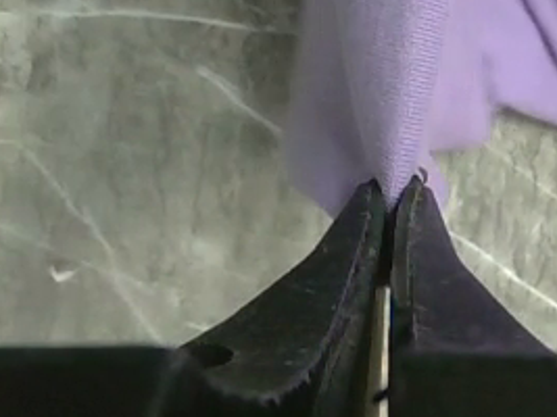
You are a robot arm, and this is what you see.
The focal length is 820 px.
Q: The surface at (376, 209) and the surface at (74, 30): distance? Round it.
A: The distance of the surface at (376, 209) from the surface at (74, 30) is about 18 cm.
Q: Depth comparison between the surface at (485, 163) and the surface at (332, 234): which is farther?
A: Between the surface at (485, 163) and the surface at (332, 234), the greater distance from the camera belongs to the surface at (485, 163).
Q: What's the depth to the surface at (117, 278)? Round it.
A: As far as I can tell, the surface at (117, 278) is 30 cm from the camera.
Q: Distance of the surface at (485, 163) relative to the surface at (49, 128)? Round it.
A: Taking depth into account, the surface at (49, 128) and the surface at (485, 163) are 17 cm apart.
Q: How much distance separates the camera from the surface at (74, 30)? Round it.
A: The estimated depth of the surface at (74, 30) from the camera is 28 cm.
